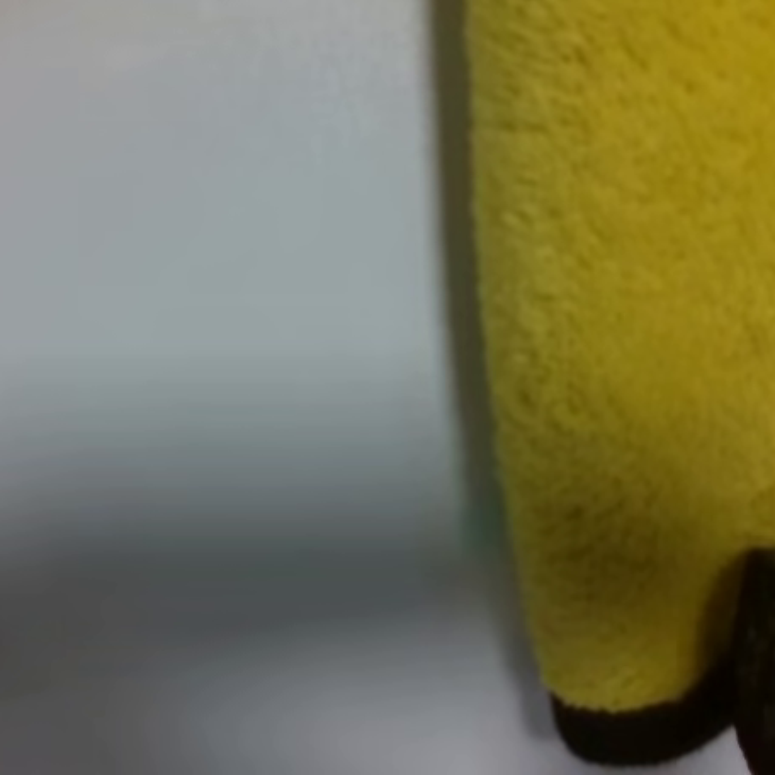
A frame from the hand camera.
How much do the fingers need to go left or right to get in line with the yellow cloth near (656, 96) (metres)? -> 0.032 m right
